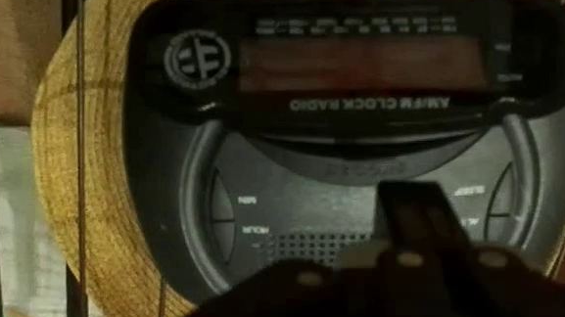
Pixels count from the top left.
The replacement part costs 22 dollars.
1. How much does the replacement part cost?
The replacement part costs 22 dollars.
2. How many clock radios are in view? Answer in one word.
One
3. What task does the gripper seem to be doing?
It seems to be reaching toward the controls of a clock radio.
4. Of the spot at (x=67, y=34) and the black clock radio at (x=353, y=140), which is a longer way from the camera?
the spot at (x=67, y=34)
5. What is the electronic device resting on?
A round, tan, woven-looking surface
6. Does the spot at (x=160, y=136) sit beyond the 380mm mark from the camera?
no
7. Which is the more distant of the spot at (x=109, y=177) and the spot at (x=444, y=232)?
the spot at (x=109, y=177)
